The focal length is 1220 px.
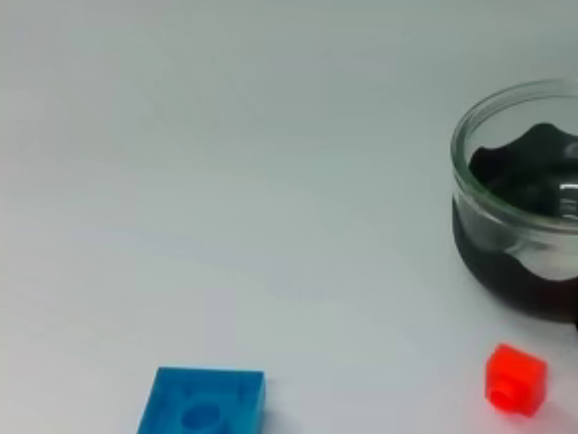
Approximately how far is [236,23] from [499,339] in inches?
8.37

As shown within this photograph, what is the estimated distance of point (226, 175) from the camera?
0.452 meters

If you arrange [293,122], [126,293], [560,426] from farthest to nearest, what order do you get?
1. [293,122]
2. [126,293]
3. [560,426]

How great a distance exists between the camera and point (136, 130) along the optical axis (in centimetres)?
47.7

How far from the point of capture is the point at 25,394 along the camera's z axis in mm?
382

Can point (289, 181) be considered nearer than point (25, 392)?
No

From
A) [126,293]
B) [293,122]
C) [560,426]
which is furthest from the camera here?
[293,122]

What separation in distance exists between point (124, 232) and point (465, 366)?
13.1 centimetres

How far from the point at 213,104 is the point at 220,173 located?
4.4 cm

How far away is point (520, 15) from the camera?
518mm

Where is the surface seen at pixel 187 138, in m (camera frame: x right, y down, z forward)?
(-0.038, -0.030, 0.470)

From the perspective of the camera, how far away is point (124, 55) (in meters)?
0.517

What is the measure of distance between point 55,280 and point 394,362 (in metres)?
0.118

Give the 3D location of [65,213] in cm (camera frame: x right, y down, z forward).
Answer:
(-7.8, -0.1, 44.3)

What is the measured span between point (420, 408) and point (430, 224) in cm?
8.1

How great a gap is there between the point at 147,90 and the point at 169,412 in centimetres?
17.7

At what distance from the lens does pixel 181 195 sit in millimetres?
445

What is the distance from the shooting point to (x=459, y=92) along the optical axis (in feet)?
1.572

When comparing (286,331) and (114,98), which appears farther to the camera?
(114,98)

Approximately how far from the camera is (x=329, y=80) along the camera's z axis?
49.2 cm

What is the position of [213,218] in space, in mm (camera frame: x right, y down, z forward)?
(-26, 0, 434)

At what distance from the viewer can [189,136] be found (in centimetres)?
47.1

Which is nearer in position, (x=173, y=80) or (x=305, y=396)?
(x=305, y=396)
